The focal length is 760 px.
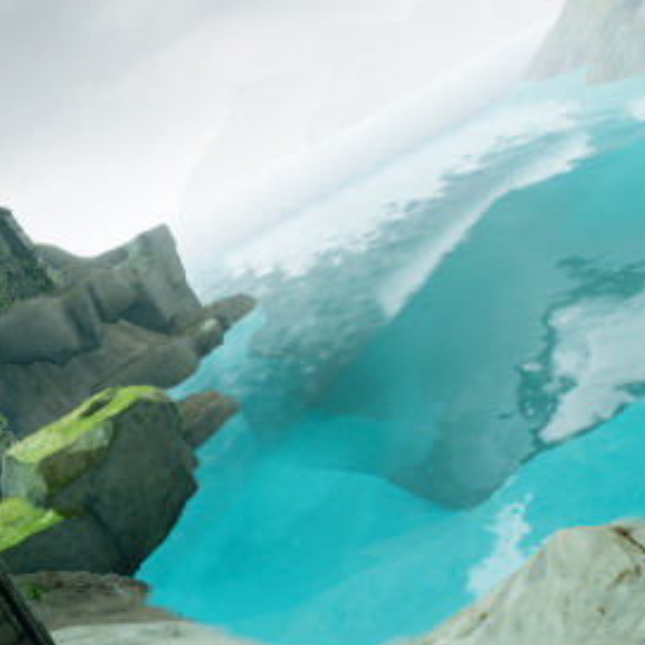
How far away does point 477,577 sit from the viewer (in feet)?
34.0

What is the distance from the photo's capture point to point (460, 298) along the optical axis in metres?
44.0

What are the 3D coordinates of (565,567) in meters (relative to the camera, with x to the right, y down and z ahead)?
(2.41, 2.41, 8.06)

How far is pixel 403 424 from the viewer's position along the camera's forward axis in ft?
84.8

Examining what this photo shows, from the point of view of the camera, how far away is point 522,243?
42.4 meters

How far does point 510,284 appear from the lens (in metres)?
40.2

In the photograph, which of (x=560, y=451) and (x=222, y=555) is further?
(x=222, y=555)

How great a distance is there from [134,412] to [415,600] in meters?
6.48

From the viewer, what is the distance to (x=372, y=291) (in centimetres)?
6028

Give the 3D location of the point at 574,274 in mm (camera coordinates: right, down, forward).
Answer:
(11083, -2247, 34311)

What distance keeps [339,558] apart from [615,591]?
6.86 metres

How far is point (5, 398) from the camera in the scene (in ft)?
88.5

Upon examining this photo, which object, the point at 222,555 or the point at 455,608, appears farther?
the point at 222,555

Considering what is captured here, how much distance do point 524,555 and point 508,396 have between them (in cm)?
1976

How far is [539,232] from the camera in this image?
41076mm

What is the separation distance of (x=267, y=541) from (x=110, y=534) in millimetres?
3309

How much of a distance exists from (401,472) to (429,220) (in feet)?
153

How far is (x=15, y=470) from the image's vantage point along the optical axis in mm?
15012

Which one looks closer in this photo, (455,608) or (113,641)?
(455,608)

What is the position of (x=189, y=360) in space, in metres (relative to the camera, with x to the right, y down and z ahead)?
(-4.98, 1.31, 28.20)

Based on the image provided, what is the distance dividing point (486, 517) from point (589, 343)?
74.3ft

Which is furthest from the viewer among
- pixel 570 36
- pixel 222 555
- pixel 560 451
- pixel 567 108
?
pixel 570 36

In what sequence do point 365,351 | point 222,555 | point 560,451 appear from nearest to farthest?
point 560,451 → point 222,555 → point 365,351
